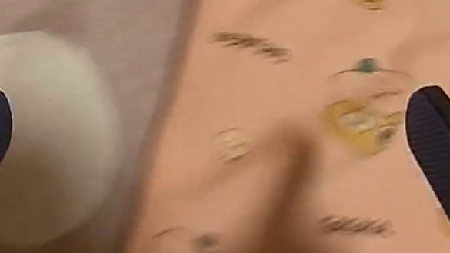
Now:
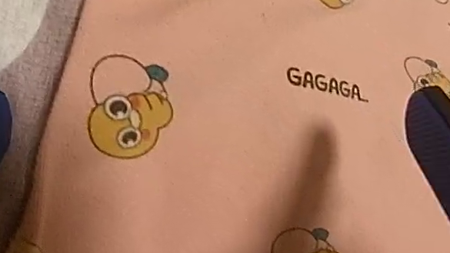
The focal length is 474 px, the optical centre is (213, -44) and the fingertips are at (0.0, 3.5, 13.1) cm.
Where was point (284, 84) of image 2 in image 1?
[317, 234]
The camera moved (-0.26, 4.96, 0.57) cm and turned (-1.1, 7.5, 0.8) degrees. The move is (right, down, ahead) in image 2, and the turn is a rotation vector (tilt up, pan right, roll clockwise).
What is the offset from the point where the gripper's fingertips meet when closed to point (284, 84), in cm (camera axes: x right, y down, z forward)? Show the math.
Match in image 1: (317, 234)
Lens distortion: too large to triangulate
Depth by eye: about 13.1 cm
Right of the camera: about 2.0 cm
Down from the camera: about 3.7 cm
From the fingertips = (right, down, depth) - fingertips = (2.0, 3.7, 13.1) - (0.0, 3.5, 13.1) = (2.0, 0.2, 0.0) cm
Between the fingers? maybe
